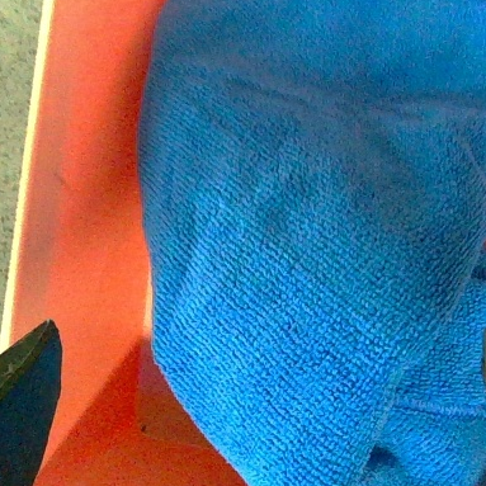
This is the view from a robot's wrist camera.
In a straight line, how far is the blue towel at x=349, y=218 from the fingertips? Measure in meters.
0.069 m
